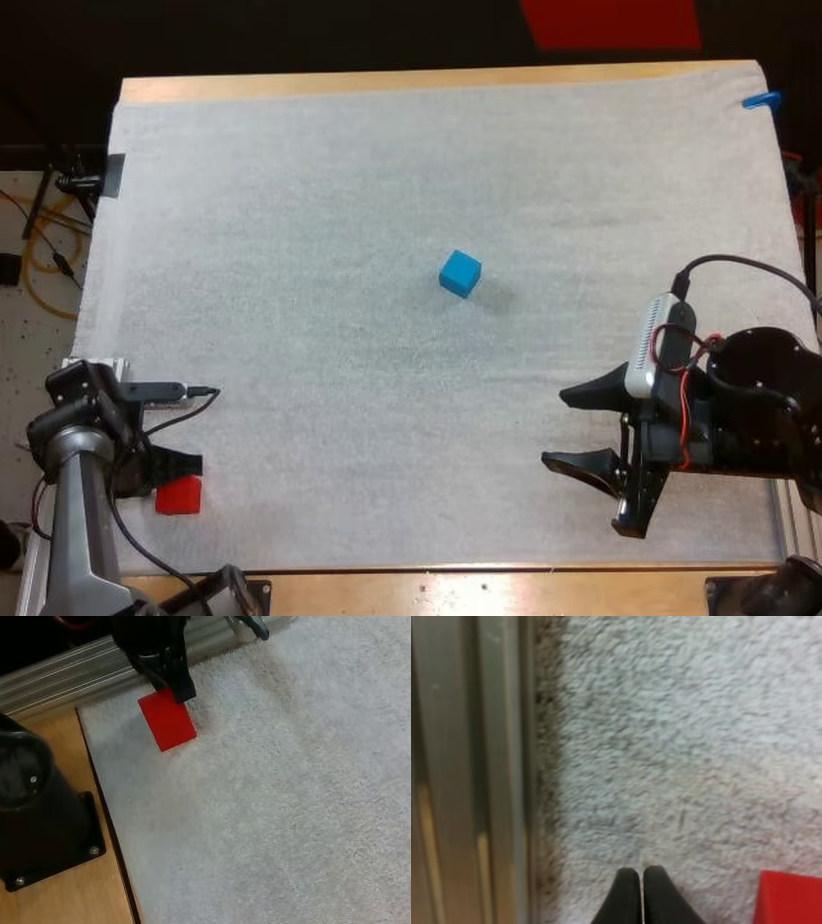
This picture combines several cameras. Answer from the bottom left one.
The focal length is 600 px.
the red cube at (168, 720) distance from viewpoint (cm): 56.5
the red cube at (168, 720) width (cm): 3.9
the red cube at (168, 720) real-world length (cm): 5.6
